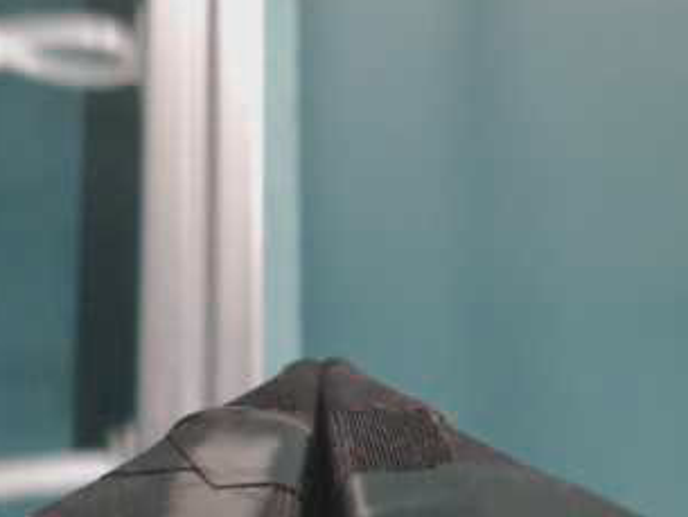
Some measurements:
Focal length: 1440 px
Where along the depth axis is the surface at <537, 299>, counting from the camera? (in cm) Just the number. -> 39.9
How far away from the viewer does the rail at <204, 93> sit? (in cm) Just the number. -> 33.5
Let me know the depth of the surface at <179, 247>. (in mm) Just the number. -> 329
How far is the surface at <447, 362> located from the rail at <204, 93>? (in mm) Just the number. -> 107
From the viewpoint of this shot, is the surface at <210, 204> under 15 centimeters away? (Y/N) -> N
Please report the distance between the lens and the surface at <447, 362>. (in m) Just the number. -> 0.393
